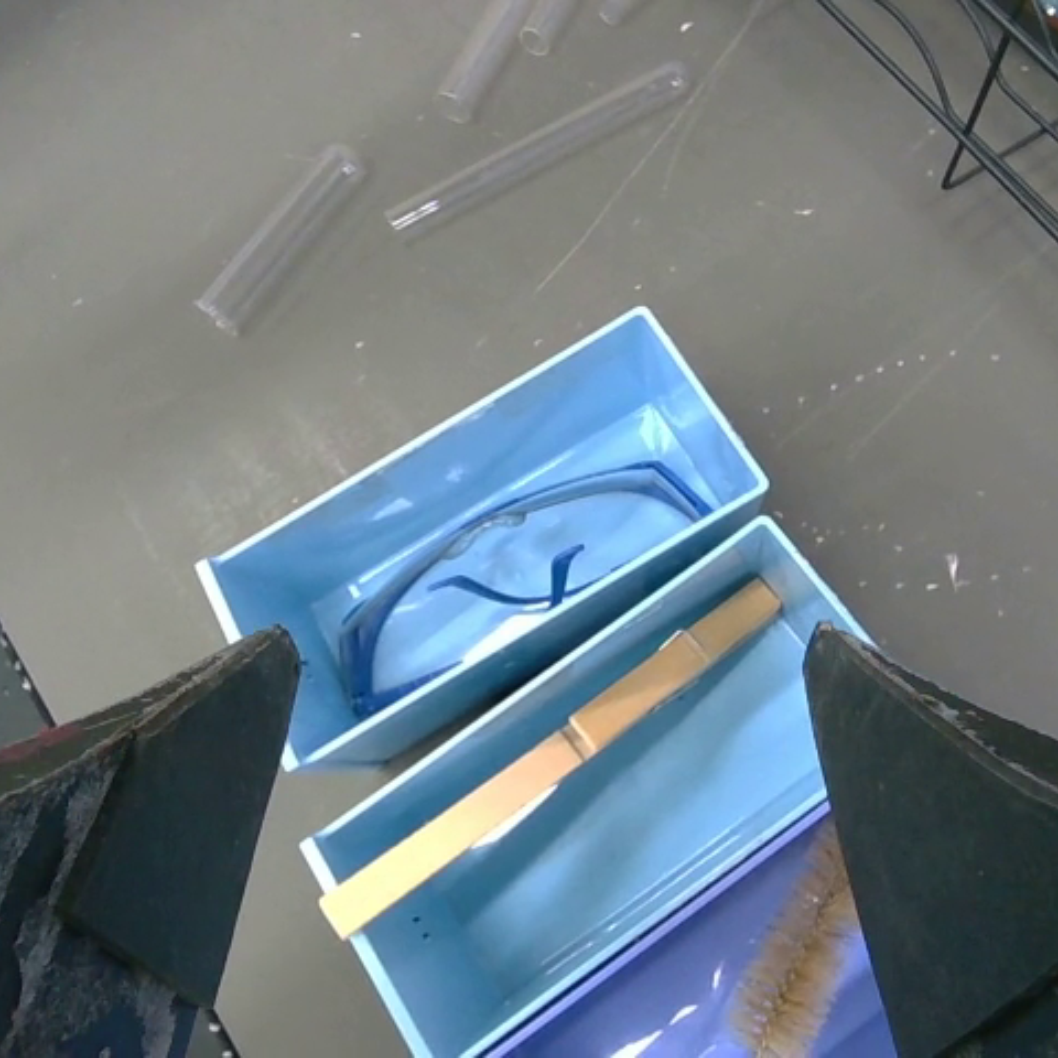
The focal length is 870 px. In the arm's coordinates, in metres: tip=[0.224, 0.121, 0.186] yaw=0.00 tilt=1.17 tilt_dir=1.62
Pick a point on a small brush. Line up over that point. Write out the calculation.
Small brush: at (783, 997)
Where the gripper would land: (597, 719)
Gap right in the image ≈ 0.053 m
Gap up in the image ≈ -0.078 m
Image right, in the arm's axes = (cos(yaw), sin(yaw)) = (cos(0.00), sin(0.00)) = (1.000, 0.000)
Image up, in the arm's axes = (-sin(yaw), cos(yaw)) = (0.000, 1.000)
Move = gap right × image right + gap up × image up = 0.053 × (1.000, 0.000) + (-0.078) × (0.000, 1.000) = (0.053, -0.078) m
Goal = tip + move = (0.224, 0.121) + (0.053, -0.078) = (0.277, 0.043) m
Length of the move = √(0.053² + (-0.078)²) = 0.094 m
Already lined up (within 0.02 m)? 0.094 ≥ 0.02, so no
